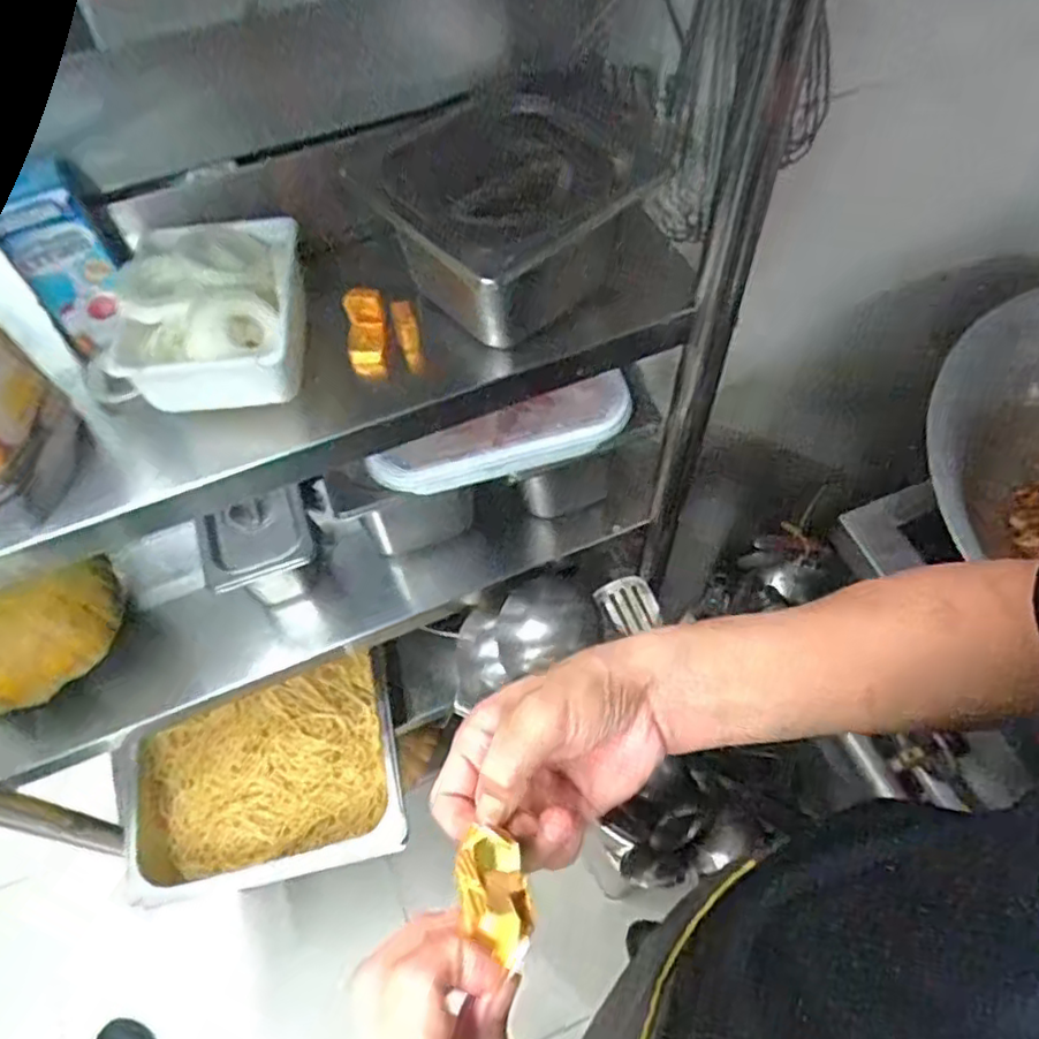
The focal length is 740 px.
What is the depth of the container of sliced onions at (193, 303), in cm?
51.2
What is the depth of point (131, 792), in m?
0.931
